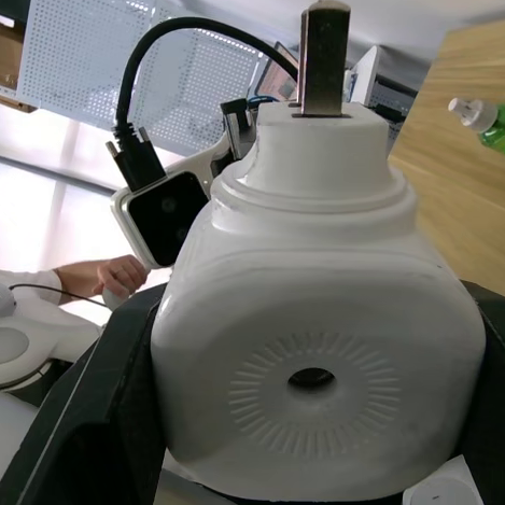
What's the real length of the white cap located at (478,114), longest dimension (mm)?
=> 44 millimetres
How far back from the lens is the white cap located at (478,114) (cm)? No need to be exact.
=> 41 centimetres
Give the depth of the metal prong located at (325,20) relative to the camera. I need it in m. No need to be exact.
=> 0.07 metres
